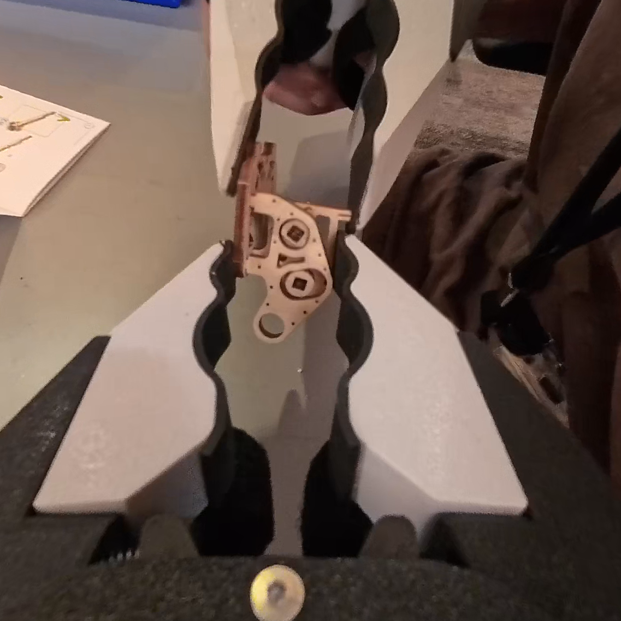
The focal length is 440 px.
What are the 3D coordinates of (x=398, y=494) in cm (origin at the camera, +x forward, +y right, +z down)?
(6.9, 1.3, 2.8)

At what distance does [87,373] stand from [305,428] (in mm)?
138

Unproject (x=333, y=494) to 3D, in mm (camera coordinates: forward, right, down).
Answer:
(196, 9, 79)

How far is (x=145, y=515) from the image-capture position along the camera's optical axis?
6.3 cm

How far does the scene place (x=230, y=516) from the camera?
18.5 centimetres

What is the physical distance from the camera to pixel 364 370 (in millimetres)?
87

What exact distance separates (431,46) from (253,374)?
0.506ft

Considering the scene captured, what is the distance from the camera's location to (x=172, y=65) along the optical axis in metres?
0.322

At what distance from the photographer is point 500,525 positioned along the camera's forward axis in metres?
0.064

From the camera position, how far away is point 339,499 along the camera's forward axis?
0.195m

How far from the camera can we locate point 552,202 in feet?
0.811

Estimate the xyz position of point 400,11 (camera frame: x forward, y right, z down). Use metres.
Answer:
(0.140, 0.028, -0.098)

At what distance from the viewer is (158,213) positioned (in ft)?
0.836

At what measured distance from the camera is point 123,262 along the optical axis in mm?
236
